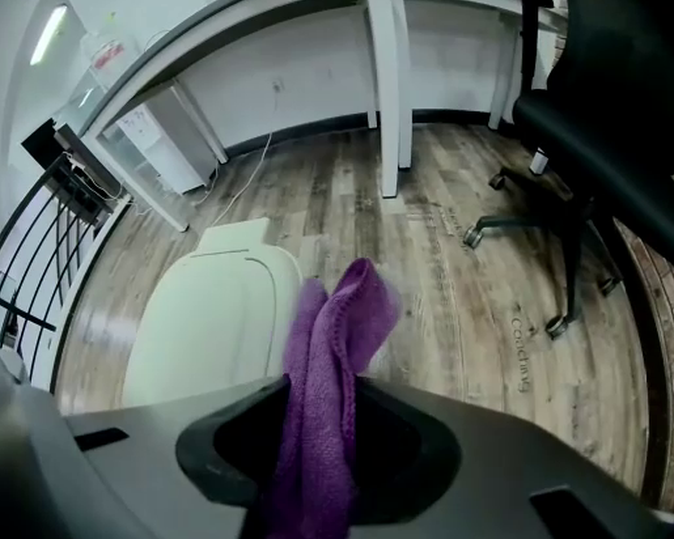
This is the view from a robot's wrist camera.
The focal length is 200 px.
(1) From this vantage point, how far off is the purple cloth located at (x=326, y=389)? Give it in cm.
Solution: 8.3 cm
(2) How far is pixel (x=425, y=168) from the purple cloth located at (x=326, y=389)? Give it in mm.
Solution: 1016 mm
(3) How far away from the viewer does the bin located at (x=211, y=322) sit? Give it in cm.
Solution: 15.2 cm
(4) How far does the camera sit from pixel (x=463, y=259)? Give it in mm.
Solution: 585 mm
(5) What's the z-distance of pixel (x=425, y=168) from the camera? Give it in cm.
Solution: 84.4 cm
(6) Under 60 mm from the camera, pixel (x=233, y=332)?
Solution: no
